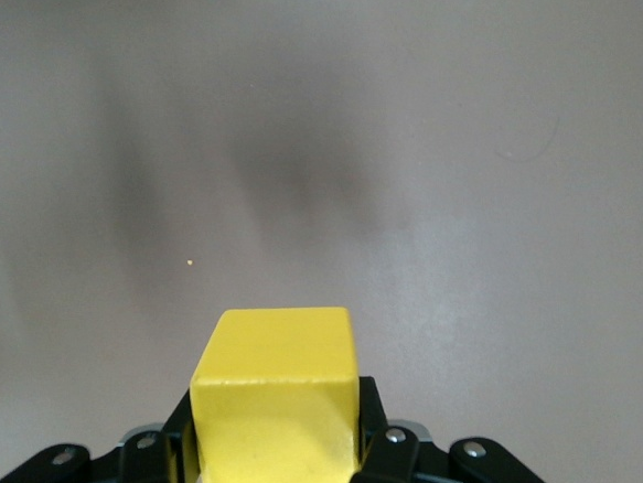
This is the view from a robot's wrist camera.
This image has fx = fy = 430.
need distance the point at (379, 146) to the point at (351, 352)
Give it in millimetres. 264 mm
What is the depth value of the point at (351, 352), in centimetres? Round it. 14 cm
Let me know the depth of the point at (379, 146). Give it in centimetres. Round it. 37 cm
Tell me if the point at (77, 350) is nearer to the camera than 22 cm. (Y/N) N
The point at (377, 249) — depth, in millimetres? 378 mm
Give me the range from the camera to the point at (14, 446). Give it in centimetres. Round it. 44 cm
